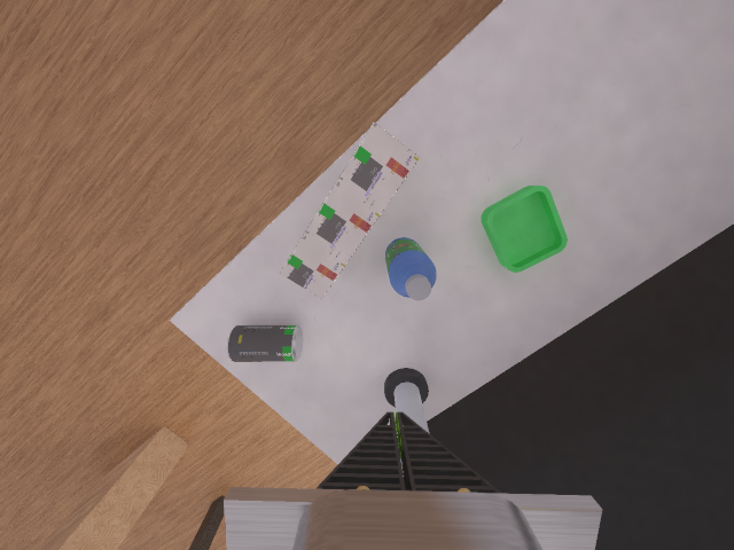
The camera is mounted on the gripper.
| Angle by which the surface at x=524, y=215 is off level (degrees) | 0 |
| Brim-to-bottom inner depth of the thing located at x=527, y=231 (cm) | 1.9 |
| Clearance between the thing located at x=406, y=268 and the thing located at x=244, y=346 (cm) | 19.9 |
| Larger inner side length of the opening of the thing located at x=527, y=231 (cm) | 10.5 |
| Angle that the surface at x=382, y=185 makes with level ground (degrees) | 0 |
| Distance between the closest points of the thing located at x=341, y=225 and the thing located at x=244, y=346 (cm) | 11.7 |
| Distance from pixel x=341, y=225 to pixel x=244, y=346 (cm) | 29.3 |
